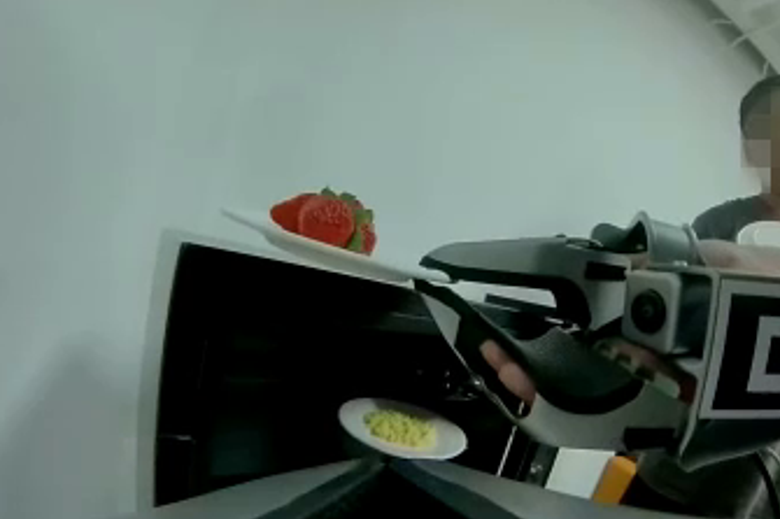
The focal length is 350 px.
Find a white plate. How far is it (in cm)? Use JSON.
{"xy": [450, 436], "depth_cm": 39.6}
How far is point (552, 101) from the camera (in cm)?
102.6
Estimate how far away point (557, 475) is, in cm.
122.5
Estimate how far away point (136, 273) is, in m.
0.735
